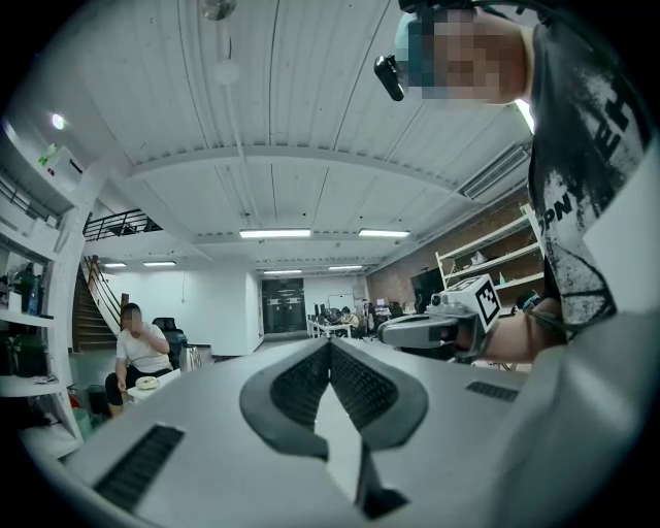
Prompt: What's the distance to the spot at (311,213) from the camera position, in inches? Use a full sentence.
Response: The estimated depth of the spot at (311,213) from the camera is 111.1 inches.

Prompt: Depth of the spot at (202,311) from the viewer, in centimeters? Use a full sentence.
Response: The spot at (202,311) sits 342.6 centimeters from the camera.

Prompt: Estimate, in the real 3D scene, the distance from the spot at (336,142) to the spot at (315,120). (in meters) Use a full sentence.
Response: The distance of the spot at (336,142) from the spot at (315,120) is about 0.368 meters.

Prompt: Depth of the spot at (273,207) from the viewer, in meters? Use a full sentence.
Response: Relative to the camera, the spot at (273,207) sits at a depth of 2.493 meters.

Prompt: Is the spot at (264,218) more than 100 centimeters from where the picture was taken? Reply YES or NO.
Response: YES

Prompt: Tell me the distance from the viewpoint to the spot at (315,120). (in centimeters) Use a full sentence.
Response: The distance between the lens and the spot at (315,120) is 123.2 centimeters.

